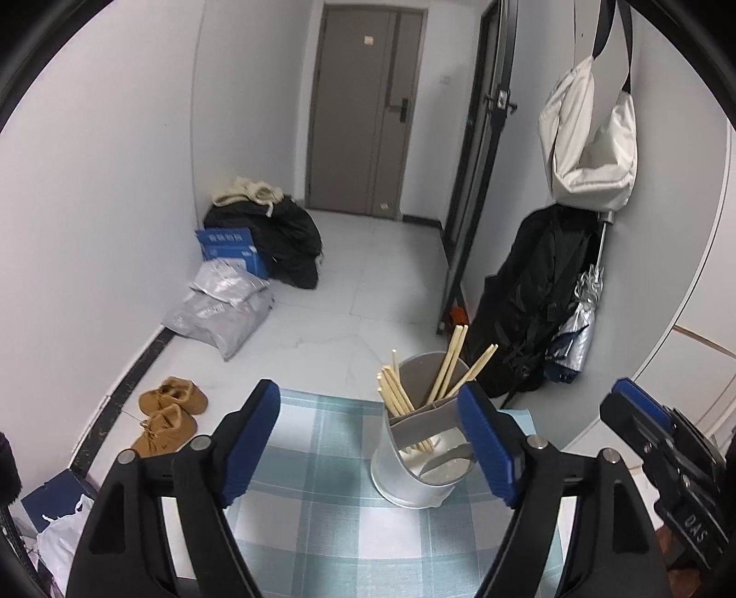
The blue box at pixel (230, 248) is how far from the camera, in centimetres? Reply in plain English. The distance from the camera to the blue box at pixel (230, 248) is 114.4 cm.
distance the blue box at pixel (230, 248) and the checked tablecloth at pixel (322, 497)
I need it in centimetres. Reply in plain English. distance from the blue box at pixel (230, 248) to the checked tablecloth at pixel (322, 497) is roughly 114.0 cm
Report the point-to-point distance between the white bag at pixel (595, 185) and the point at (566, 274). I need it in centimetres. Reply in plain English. The real-world distance between the white bag at pixel (595, 185) and the point at (566, 274) is approximately 17.4 cm.
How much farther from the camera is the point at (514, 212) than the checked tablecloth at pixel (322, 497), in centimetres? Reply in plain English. The point at (514, 212) is more remote from the camera than the checked tablecloth at pixel (322, 497) by 54.6 cm.
